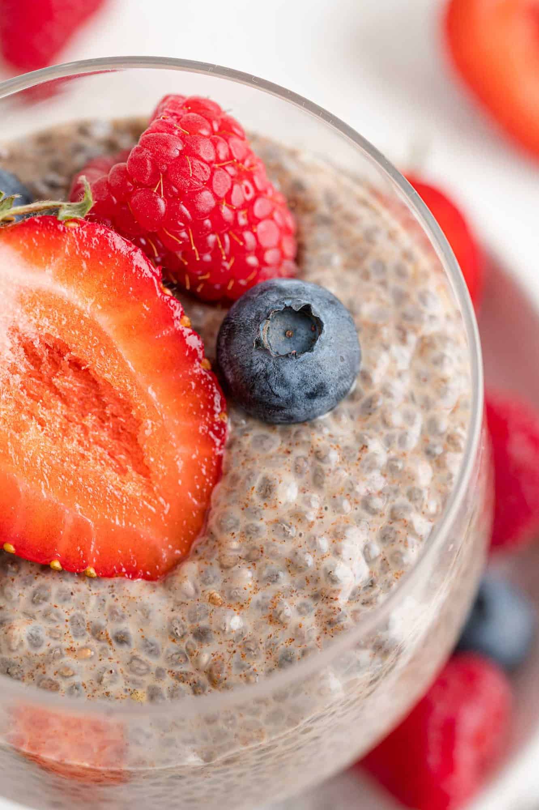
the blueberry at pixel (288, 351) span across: 0.015m.
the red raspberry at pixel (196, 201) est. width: 0.021m.
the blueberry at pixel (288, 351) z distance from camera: 0.146m.
